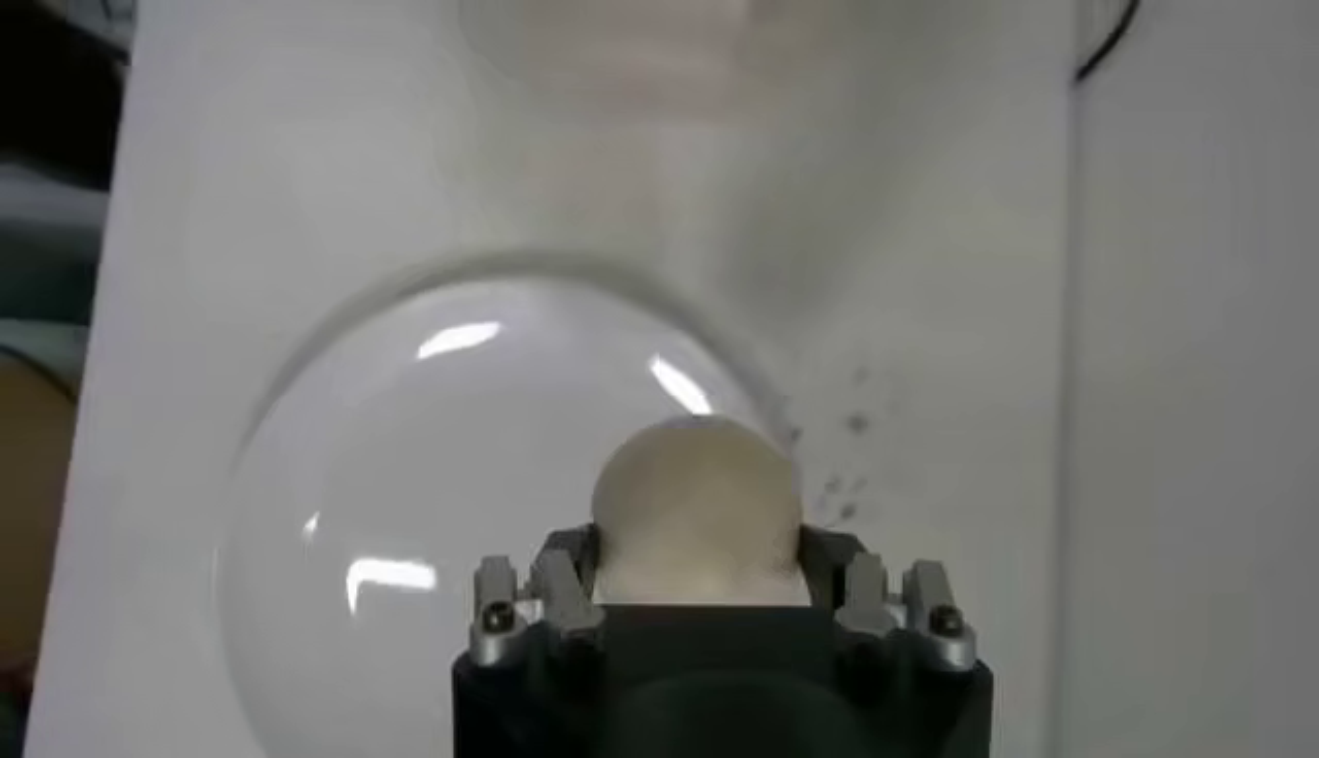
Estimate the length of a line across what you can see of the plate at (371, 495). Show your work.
Real size ≈ 28.2 cm
Edge pixels: (246, 697), (624, 300)
Size in pixels = √((624 - 246)² + (697 - 300)²) = 548 px
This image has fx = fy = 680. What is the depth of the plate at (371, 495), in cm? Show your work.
Distance = focal length · real size / size in pixels = 680 · 28.2 / 548 = 35.0 cm
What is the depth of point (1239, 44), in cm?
44.7
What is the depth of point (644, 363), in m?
0.376
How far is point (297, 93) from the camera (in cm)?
35.9
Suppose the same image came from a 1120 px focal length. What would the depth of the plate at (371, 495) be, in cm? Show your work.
Distance = focal length · real size / size in pixels = 1120 · 28.2 / 548 = 57.6 cm
